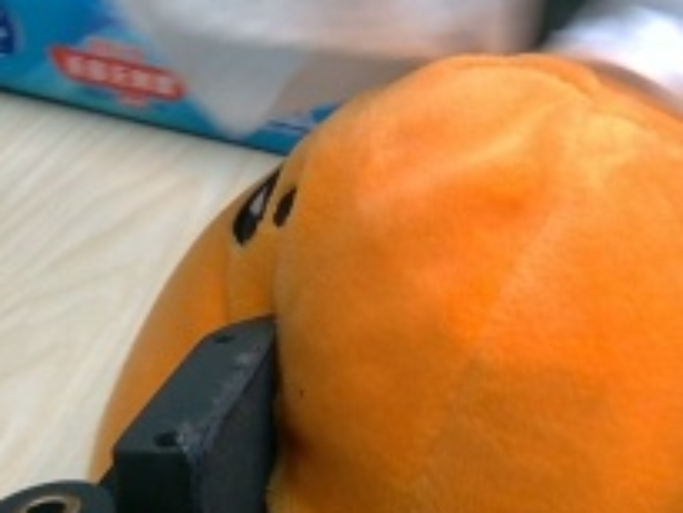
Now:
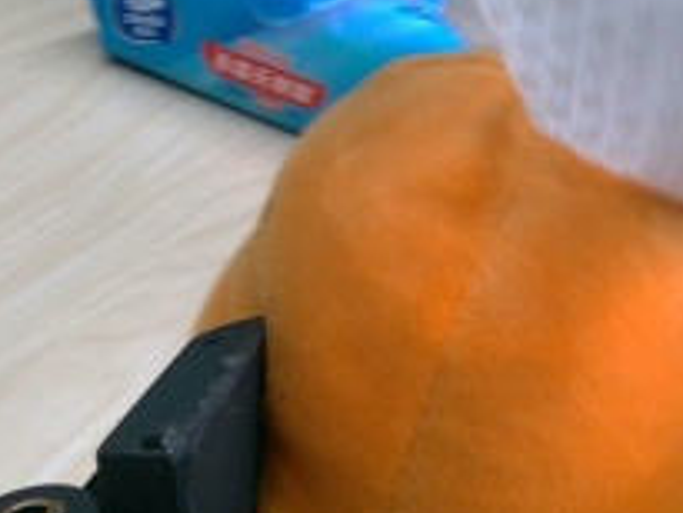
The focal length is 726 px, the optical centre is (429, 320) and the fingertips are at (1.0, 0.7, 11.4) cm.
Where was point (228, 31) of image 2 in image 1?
[72, 32]
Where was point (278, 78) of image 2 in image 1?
[135, 73]
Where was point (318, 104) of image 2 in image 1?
[183, 95]
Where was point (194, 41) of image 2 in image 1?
[41, 48]
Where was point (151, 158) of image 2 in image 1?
[17, 179]
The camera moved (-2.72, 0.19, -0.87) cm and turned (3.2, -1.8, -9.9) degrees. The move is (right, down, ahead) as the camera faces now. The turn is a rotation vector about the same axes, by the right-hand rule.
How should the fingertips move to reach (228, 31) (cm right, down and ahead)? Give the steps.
Same point in image 1: (72, 32)
Lens distortion: small
With the camera's turn undone = (72, 32) rotated by (-3.2, 1.8, 9.9) degrees = (156, 29)
Parallax in x = 156 - 228 = -72 px
Pixels from centre = 156 - 429 = -273 px
Depth = (focal length * move right - pixels from centre * move ahead) / parallax = (726 * (-2.72) - (-273) * (-0.87)) / (-72) = (-1974.72 - 237.51) / (-72) = -2212.23 / (-72) = 30.7 cm
Right of the camera = (x - centre x) * depth / focal length = (228 - 429) * 30.7 / 726 = -8.5 cm
Down from the camera = (y - centre y) * depth / focal length = (31 - 320) * 30.7 / 726 = -12.2 cm
From the fingertips = (right, down, depth) - fingertips = (-8.5, -12.2, 30.7) - (1.0, 0.7, 11.4) = (-9.5, -12.9, 19.3) cm
Would closing now pinch that exact spot? no
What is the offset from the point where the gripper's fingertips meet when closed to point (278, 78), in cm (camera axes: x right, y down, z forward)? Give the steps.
Same point in image 1: (135, 73)
Lens distortion: small
With the camera's turn undone = (135, 73) rotated by (-3.2, 1.8, 9.9) degrees = (208, 77)
Parallax in x = 208 - 278 = -70 px
Pixels from centre = 208 - 429 = -221 px
Depth = (focal length * move right - pixels from centre * move ahead) / parallax = (726 * (-2.72) - (-221) * (-0.87)) / (-70) = (-1974.72 - 192.27) / (-70) = -2166.99 / (-70) = 31.0 cm
Right of the camera = (x - centre x) * depth / focal length = (278 - 429) * 31.0 / 726 = -6.4 cm
Down from the camera = (y - centre y) * depth / focal length = (78 - 320) * 31.0 / 726 = -10.3 cm
From the fingertips = (right, down, depth) - fingertips = (-6.4, -10.3, 31.0) - (1.0, 0.7, 11.4) = (-7.4, -11.0, 19.6) cm
Would closing now pinch that exact spot? no
